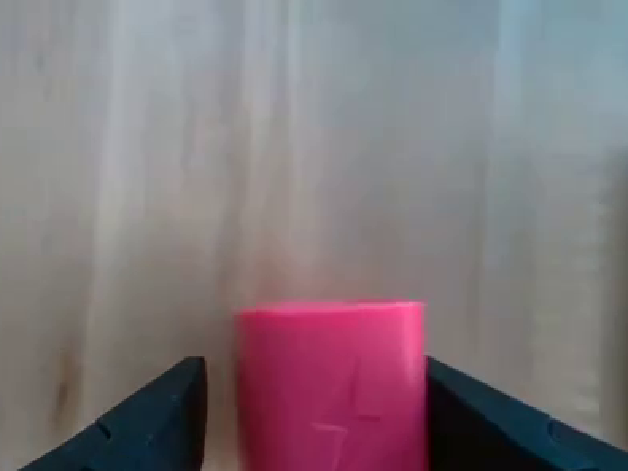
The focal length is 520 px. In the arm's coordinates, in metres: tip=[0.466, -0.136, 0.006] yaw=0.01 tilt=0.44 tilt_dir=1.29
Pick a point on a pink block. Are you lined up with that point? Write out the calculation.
Pink block: pixel (334, 416)
Where the gripper would land: (315, 374)
Offset right in the image ≈ -0.002 m
Offset up in the image ≈ -0.004 m
Image right, in the arm's axes = (cos(yaw), sin(yaw)) = (cos(0.01), sin(0.01)) = (1.000, 0.010)
Image up, in the arm's axes = (-sin(yaw), cos(yaw)) = (-0.010, 1.000)
Move = offset right * image right + offset up * image up = -0.002 * (1.000, 0.010) + (-0.004) * (-0.010, 1.000) = (-0.002, -0.004) m
New position = tip + move = (0.466, -0.136) + (-0.002, -0.004) = (0.464, -0.140) m
Distance to move = sqrt((-0.002)^2 + (-0.004)^2) = 0.004 m
Lined up (within 0.02 m)? 0.004 < 0.02, so yes
